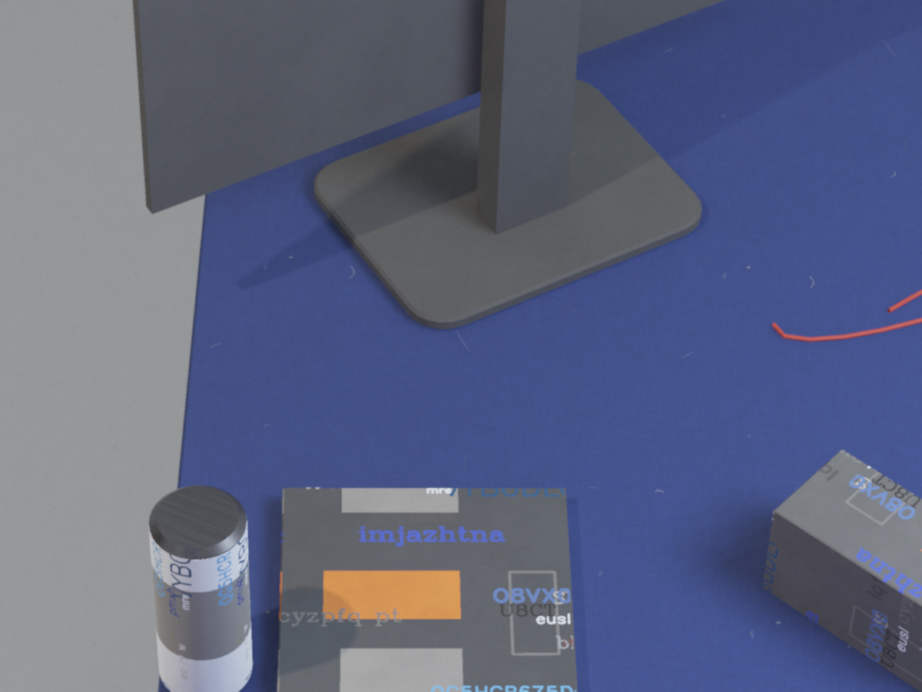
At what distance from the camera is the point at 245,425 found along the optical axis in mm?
1904

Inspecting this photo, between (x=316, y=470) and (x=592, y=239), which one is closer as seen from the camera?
(x=316, y=470)

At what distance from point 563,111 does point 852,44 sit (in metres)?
0.30

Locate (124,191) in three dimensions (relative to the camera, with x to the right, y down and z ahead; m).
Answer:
(-0.368, -0.170, 3.383)

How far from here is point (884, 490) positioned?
5.857 ft

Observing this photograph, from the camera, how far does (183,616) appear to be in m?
1.69

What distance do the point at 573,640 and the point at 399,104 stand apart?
0.37 metres

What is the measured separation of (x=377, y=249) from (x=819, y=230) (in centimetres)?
29.4

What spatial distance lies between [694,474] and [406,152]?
13.01 inches

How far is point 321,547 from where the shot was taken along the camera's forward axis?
1.82 m

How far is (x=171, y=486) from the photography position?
3.08 meters

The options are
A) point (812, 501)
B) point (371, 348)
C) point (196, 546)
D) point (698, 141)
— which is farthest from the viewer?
point (698, 141)

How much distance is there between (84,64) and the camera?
11.582 feet

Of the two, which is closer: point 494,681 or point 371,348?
point 494,681

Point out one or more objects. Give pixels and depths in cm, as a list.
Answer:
- monitor [438,181]: 205.0 cm

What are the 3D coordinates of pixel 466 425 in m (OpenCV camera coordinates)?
(0.004, 0.049, 1.909)

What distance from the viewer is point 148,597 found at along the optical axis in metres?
2.98

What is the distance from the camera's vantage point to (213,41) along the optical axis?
180.4 centimetres
